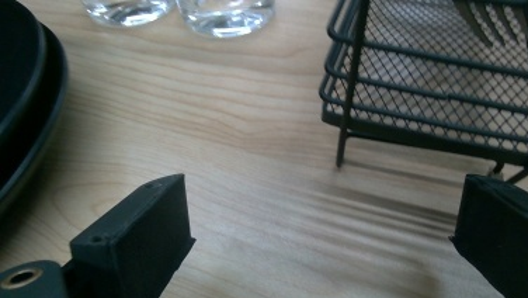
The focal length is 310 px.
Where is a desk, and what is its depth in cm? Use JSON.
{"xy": [281, 211], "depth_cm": 12.3}
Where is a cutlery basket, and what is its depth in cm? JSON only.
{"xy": [448, 85], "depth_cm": 16.4}
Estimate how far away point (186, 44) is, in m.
0.193
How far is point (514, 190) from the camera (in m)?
0.078
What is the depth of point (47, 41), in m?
0.138
